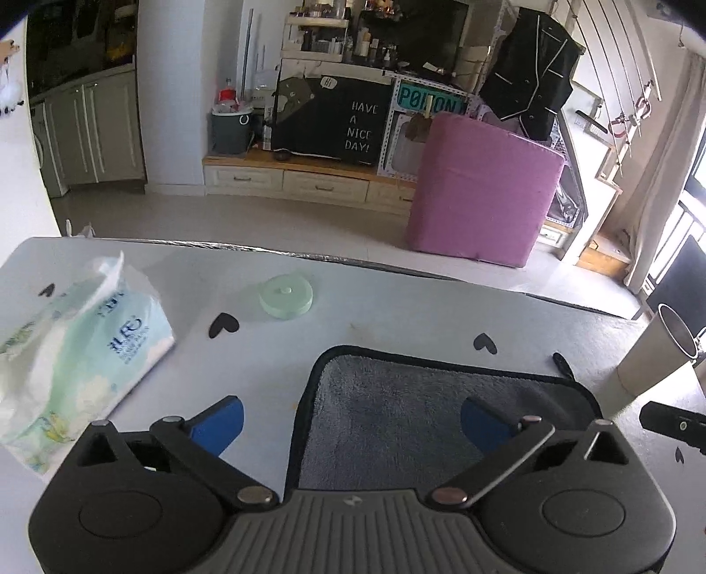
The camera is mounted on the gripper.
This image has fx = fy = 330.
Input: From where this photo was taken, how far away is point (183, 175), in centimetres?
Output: Approximately 167.9 cm.
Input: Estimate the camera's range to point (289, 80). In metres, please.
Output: Point (289, 80) sits about 1.365 m away.
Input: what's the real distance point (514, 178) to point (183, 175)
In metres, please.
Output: Around 1.866 m.
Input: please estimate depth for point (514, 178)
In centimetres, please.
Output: Point (514, 178) sits about 138.2 cm away.
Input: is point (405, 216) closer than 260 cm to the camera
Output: Yes.
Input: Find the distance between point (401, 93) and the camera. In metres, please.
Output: It's about 1.326 m away.
